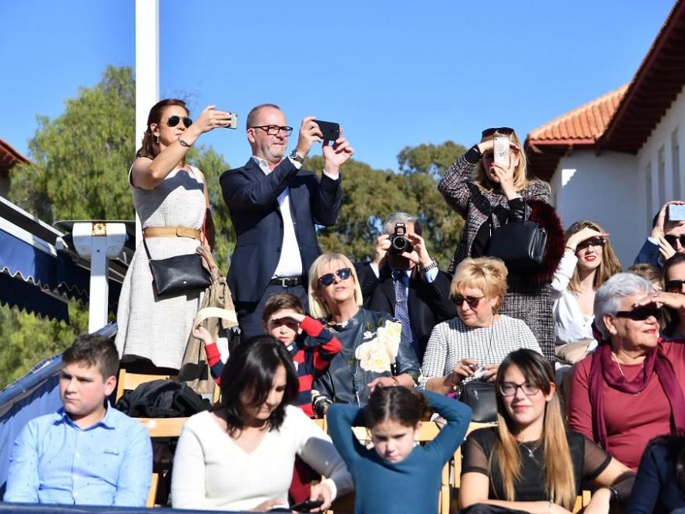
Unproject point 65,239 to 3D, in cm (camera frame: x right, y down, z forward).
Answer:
(-257, -16, 1099)

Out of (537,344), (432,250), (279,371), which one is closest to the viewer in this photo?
(279,371)

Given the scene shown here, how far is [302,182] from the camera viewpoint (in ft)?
23.1

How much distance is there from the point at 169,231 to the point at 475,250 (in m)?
1.79

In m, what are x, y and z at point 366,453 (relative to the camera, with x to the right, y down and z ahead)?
(0.09, 0.77, 4.64)

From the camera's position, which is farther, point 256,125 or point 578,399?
point 256,125

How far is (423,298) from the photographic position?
7.00 metres

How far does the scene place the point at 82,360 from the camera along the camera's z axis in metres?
4.78

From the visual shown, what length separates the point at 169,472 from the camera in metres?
5.38

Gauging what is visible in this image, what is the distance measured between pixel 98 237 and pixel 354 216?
97.2ft

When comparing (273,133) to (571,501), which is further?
(273,133)

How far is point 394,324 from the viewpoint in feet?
20.3

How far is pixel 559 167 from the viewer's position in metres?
31.9

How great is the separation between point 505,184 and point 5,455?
3.27 meters

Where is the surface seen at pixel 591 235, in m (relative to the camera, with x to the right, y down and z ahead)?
(1.50, -0.13, 7.17)

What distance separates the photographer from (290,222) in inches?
270

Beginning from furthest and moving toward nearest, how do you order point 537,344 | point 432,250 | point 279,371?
point 432,250 → point 537,344 → point 279,371

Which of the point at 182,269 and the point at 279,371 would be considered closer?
the point at 279,371

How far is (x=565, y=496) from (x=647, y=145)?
84.6 ft

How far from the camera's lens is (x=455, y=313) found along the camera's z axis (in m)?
6.88

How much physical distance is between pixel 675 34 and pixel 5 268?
1429cm

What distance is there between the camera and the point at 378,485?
451 centimetres

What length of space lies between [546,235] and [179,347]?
2159mm
